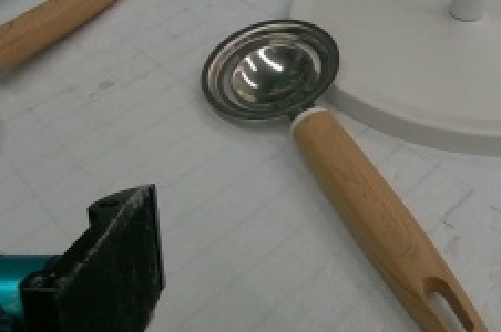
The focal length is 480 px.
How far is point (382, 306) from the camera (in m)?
0.18
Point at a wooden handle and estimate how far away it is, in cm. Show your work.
Location: (395, 244)
Edge pixels: (367, 252), (413, 218)
Span in pixels = √((413 − 367)² + (252 − 218)²) = 57 px
Actual span ≈ 2.2 cm
Depth = focal length × actual span / span in pixels = 480 × 2.2 / 57 = 18.5 cm
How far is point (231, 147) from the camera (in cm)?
23.3
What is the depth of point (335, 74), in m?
0.24
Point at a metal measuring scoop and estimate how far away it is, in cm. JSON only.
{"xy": [271, 67], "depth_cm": 25.3}
